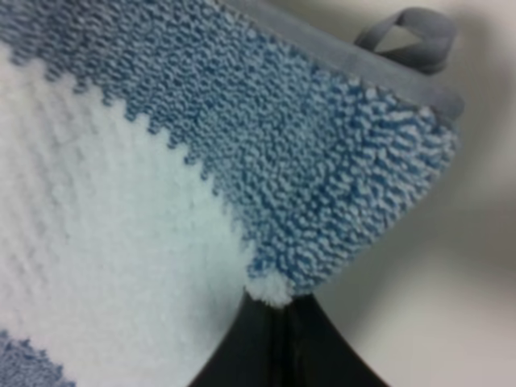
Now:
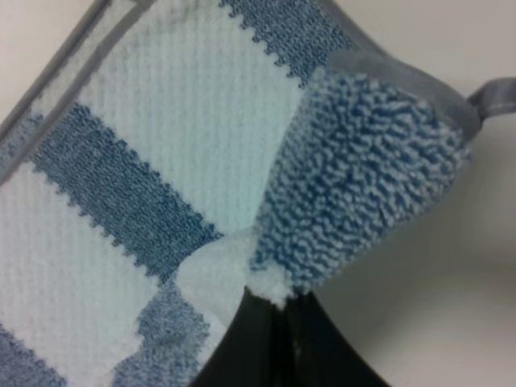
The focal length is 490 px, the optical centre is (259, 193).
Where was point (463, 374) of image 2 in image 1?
out of view
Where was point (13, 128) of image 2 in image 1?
out of view
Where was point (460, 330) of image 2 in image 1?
out of view
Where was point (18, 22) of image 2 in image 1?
out of view
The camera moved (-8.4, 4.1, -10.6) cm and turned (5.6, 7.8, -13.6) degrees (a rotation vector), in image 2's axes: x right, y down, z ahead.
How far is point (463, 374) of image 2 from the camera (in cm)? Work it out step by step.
Same point in image 1: out of view, so can't triangulate
Estimated depth: about 31.2 cm
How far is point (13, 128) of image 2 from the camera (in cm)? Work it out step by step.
Same point in image 1: out of view, so can't triangulate
Estimated depth: about 24.9 cm
